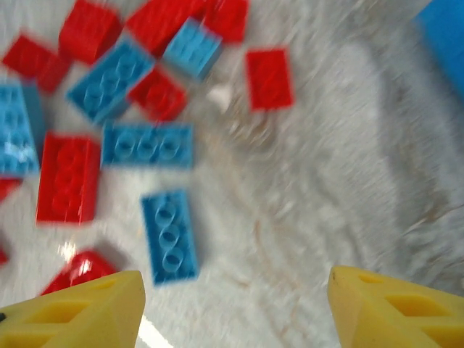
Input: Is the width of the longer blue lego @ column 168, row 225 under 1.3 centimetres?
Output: Nope.
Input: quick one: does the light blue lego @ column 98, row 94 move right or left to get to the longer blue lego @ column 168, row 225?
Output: Right.
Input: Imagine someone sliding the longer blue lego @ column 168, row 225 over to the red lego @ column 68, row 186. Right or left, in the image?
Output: Left.
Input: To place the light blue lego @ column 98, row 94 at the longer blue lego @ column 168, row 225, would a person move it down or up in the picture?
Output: Down.
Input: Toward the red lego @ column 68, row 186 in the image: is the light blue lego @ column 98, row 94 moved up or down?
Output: Down.
